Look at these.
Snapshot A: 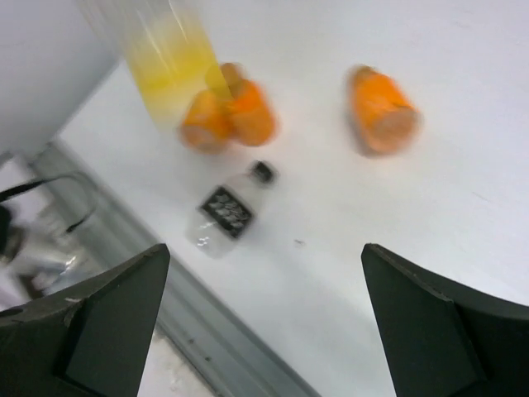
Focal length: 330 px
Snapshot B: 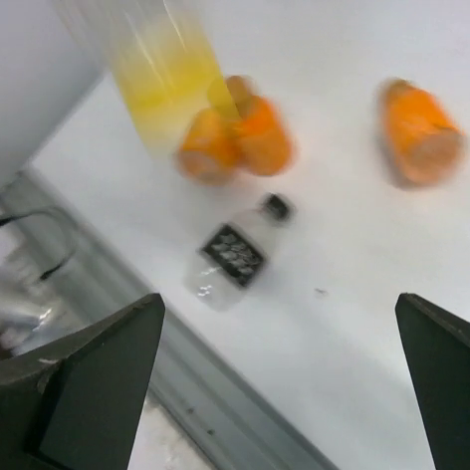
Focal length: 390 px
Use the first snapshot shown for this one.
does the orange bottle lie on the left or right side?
right

